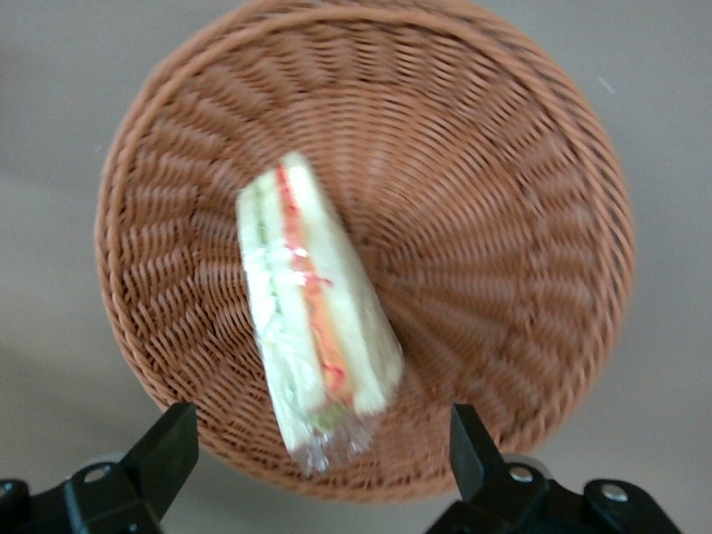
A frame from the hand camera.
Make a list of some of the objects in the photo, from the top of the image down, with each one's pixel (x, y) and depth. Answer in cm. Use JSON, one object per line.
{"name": "brown wicker basket", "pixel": [483, 199], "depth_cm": 25.8}
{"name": "wrapped sandwich", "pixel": [333, 358], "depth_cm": 18.2}

